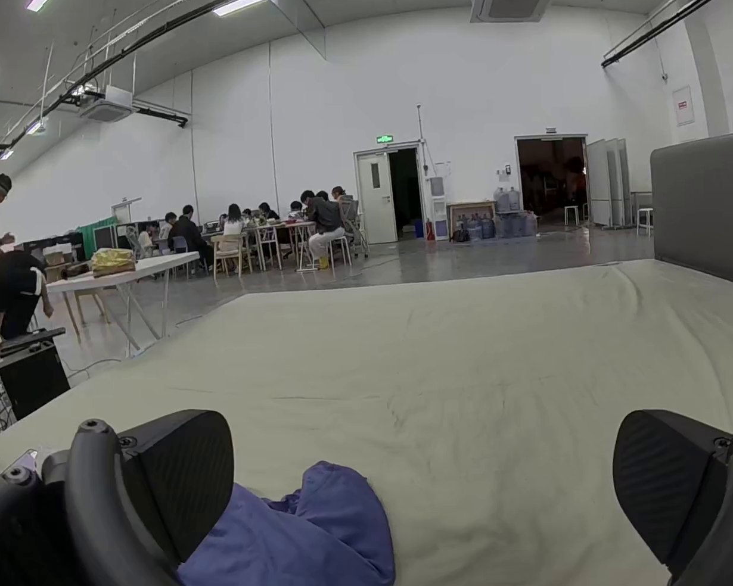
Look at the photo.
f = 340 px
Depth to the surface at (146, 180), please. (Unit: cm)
837.2 cm
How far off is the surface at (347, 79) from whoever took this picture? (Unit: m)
6.561 m
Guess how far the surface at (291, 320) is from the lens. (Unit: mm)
1167 mm
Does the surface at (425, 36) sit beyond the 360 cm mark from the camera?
yep
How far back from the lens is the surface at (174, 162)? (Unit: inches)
315.8 in
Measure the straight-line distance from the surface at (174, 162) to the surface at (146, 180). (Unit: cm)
127.4 cm
